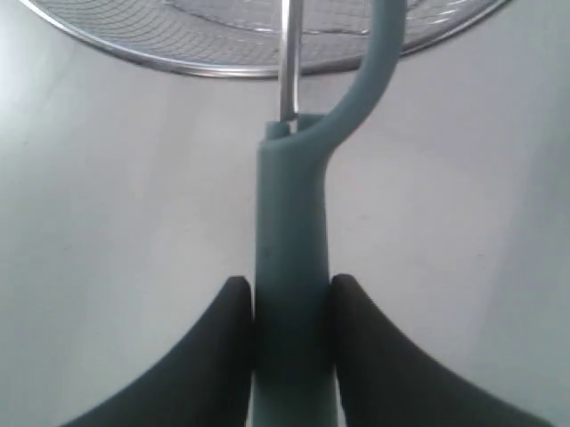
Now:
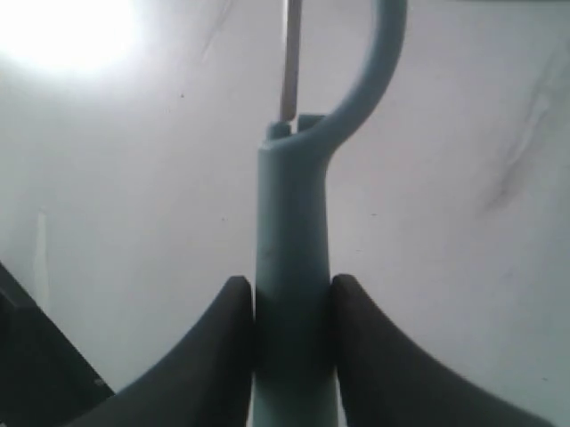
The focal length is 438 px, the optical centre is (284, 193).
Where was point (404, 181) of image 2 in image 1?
[205, 205]
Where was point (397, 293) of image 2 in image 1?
[203, 289]
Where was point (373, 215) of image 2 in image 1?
[185, 233]
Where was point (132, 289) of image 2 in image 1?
out of view
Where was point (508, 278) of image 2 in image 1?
hidden
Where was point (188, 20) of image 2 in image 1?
[31, 80]
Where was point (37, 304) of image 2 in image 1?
out of view
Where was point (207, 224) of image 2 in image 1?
[52, 256]
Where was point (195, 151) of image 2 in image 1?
[39, 193]
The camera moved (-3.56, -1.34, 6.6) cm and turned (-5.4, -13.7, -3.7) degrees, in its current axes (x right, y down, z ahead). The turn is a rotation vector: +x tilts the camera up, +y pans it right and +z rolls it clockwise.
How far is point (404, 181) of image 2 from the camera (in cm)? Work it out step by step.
Match in image 1: (205, 205)
Lens distortion: small
With the camera's turn undone = (205, 205) rotated by (5.4, 13.7, 3.7) degrees = (311, 162)
Disparity in x = 311 − 404 = -93 px
Pixels from centre = 311 − 284 = 27 px
Depth = (focal length × move right − pixels from centre × move ahead) ÷ disparity = (438 × (-3.56) − 27 × 6.6) ÷ (-93) = (-1559.28 − 178.2) ÷ (-93) = -1737.48 ÷ (-93) = 18.7 cm
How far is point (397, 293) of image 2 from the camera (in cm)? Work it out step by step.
Match in image 1: (203, 289)
Lens distortion: small
With the camera's turn undone = (203, 289) rotated by (5.4, 13.7, 3.7) degrees = (305, 243)
Disparity in x = 305 − 397 = -92 px
Pixels from centre = 305 − 284 = 21 px
Depth = (focal length × move right − pixels from centre × move ahead) ÷ disparity = (438 × (-3.56) − 21 × 6.6) ÷ (-92) = (-1559.28 − 138.6) ÷ (-92) = -1697.88 ÷ (-92) = 18.5 cm
